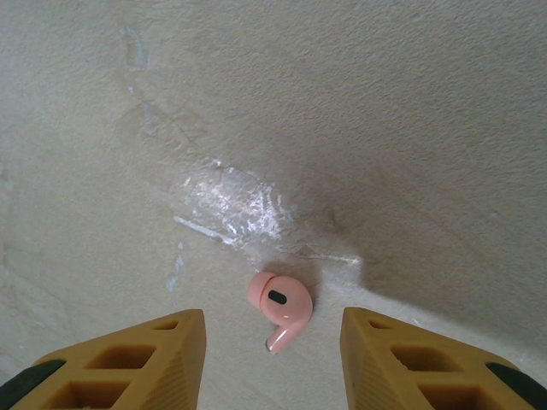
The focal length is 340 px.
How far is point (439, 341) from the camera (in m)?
0.072
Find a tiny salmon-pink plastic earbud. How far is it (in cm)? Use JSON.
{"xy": [284, 299], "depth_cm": 10.2}
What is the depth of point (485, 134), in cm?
8.0
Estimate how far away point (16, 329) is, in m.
0.205
